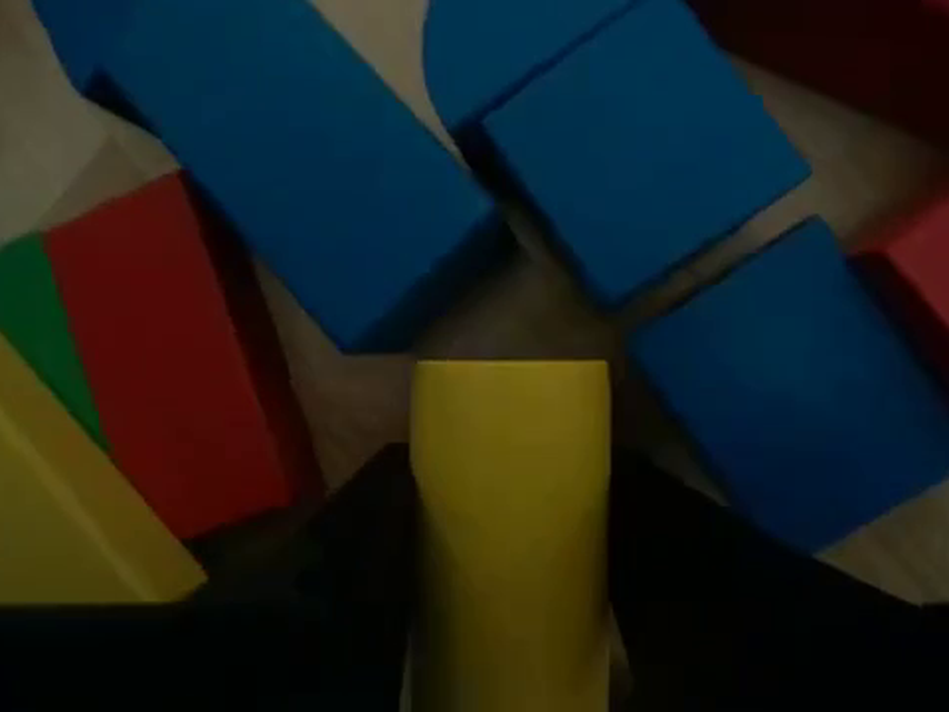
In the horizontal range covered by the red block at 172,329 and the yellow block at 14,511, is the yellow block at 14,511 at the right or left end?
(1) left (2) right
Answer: 1
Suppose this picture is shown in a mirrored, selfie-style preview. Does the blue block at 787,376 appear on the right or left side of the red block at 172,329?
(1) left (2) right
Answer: 1
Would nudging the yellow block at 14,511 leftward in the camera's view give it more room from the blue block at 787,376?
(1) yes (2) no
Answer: 1
